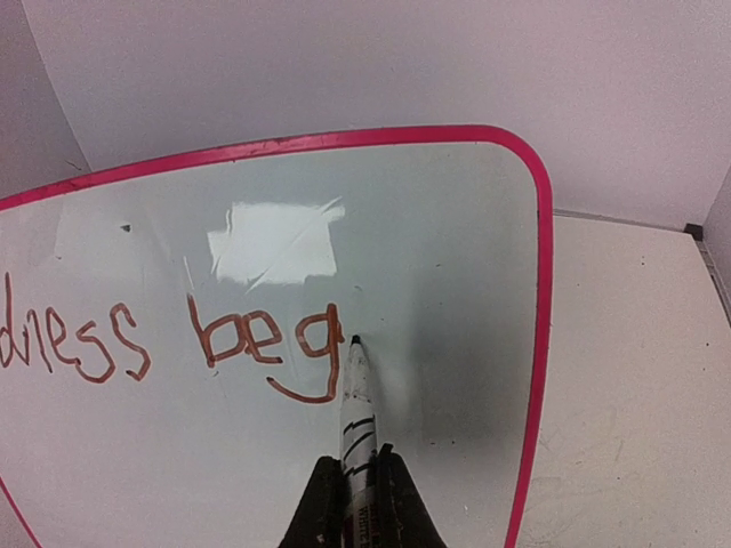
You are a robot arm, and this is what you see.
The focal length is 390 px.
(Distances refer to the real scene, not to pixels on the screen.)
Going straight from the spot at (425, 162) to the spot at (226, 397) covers 11.8 cm.
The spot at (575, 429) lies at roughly 27.6 cm from the camera.
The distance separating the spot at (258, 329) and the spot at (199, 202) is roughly 5.2 cm.
